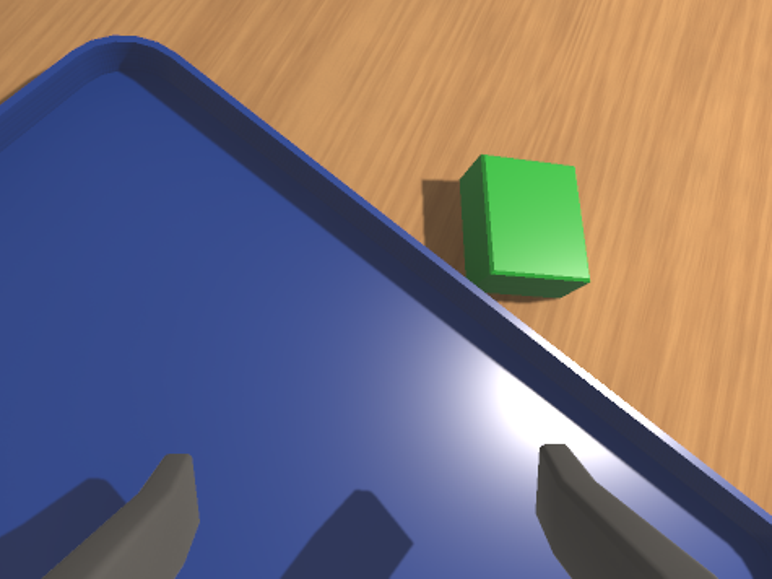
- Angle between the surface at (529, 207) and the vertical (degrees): 90
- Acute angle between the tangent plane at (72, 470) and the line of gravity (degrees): 90
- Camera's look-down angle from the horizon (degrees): 66
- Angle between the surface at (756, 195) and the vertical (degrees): 90
